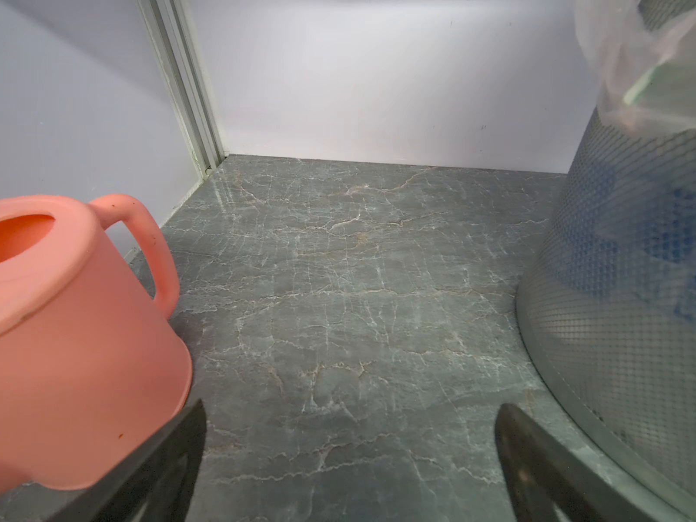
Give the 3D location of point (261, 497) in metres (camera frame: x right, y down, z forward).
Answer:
(-0.047, 0.119, 0.158)

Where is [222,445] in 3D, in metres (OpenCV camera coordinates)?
(-0.075, 0.103, 0.175)

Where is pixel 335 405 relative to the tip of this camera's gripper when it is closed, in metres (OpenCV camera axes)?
(-0.006, 0.038, 0.094)

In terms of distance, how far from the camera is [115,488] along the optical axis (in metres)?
0.06

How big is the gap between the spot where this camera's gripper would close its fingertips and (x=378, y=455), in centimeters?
9.6

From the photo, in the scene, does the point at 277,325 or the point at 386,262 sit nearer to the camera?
the point at 277,325

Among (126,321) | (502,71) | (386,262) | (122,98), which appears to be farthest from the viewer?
(502,71)

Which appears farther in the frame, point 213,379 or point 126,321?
point 213,379

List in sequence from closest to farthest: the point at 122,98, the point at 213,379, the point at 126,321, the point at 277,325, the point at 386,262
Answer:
the point at 126,321, the point at 213,379, the point at 277,325, the point at 386,262, the point at 122,98

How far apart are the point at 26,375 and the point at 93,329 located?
0.077 feet

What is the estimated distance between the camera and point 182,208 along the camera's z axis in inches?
13.54

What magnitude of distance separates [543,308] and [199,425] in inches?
8.14

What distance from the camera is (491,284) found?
259 mm

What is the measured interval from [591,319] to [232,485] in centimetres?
21.1

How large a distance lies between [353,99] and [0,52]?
0.33 m

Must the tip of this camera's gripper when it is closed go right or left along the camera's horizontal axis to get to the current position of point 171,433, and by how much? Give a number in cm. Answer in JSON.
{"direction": "left", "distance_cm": 4.6}

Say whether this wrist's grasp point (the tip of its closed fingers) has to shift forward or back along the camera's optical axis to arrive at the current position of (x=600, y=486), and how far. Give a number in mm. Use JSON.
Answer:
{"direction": "back", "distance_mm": 31}

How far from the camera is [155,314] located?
0.17 metres

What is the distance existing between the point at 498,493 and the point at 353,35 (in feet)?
1.37

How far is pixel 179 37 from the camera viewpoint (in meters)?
0.35

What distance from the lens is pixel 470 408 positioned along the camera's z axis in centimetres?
18.9

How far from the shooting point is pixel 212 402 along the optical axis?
191mm

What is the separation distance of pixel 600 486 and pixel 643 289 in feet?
0.35

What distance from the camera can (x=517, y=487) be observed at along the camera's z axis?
3.35 inches

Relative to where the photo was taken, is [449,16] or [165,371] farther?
[449,16]

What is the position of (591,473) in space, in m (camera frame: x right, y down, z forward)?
(0.055, 0.045, 0.068)

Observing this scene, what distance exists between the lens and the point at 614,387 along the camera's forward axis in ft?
0.51
